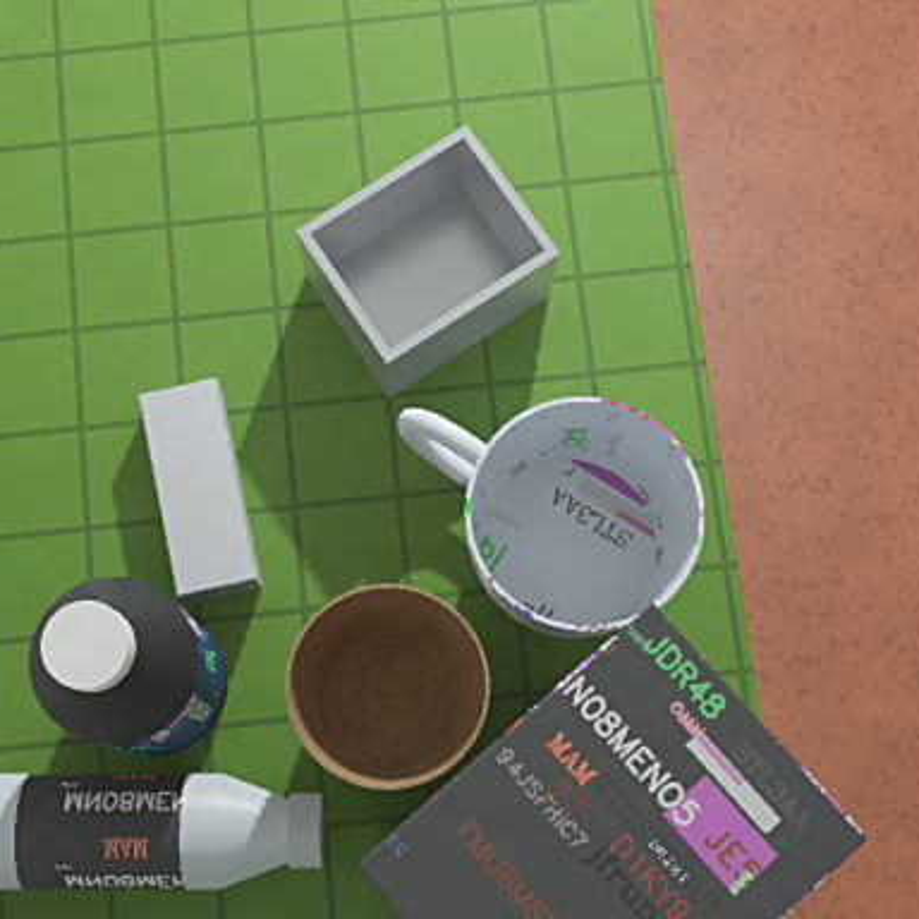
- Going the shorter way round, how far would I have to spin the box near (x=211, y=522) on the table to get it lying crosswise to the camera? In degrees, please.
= 77
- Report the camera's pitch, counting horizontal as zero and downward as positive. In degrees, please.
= 77
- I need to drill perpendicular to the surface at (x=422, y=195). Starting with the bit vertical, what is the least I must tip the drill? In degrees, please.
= 89
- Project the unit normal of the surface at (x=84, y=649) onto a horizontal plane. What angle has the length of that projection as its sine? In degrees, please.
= 0
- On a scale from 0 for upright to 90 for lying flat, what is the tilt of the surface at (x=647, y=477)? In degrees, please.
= 7
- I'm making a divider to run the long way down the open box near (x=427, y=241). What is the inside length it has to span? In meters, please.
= 0.08
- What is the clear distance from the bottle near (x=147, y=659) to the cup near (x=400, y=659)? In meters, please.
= 0.03
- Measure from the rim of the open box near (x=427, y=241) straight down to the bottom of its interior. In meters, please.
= 0.05
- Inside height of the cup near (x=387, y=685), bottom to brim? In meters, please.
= 0.08
